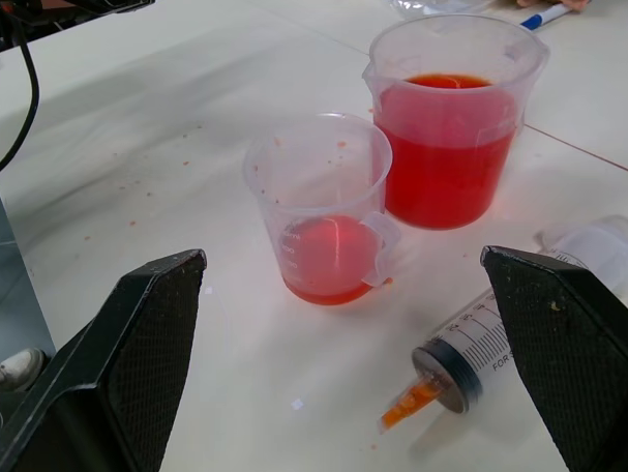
Depth to the spot at pixel 255,469, please. Give it in inches.

Approx. 7.4 in

Kindly provide the distance between the spot at pixel 255,469 and the spot at pixel 141,239. Give it in inches.

Approx. 7.2 in

When you look at this photo, can you tell me which of the two, the spot at pixel 464,174 or the spot at pixel 176,158, is positioned farther away from the camera that took it?

The spot at pixel 176,158

